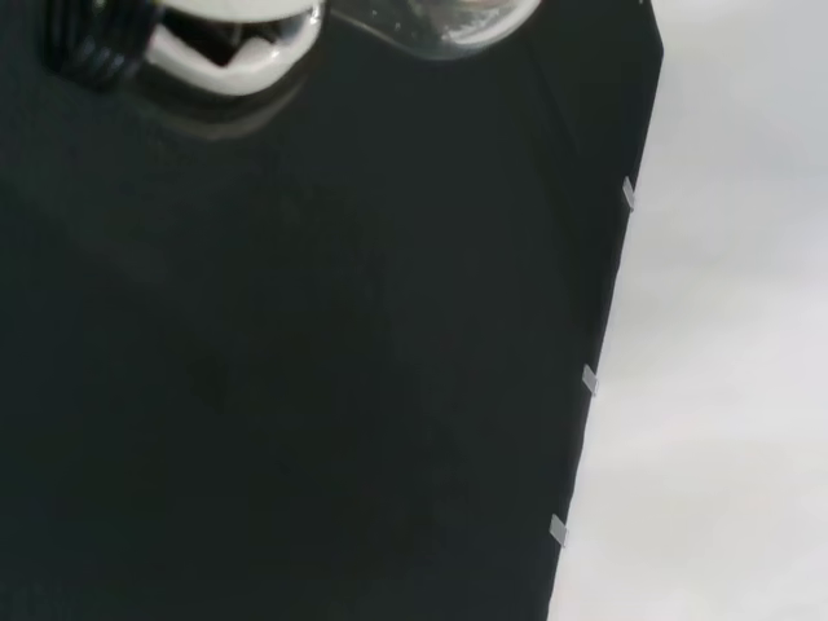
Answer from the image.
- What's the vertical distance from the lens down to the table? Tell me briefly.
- The camera is at 29.4 centimetres.
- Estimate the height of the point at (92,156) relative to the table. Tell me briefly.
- It's 0.0 centimetres up.
